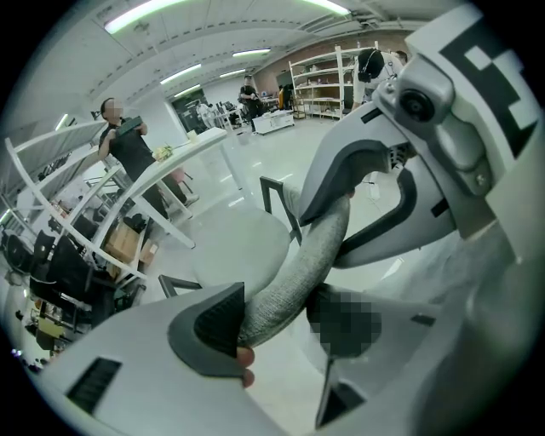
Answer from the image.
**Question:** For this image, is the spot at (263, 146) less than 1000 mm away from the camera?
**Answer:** Nope.

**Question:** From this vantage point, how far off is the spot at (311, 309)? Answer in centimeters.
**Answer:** 8.1 cm.

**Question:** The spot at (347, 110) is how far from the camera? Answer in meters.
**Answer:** 1.990 m.

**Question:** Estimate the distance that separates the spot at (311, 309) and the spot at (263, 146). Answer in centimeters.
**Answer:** 279.4 cm.

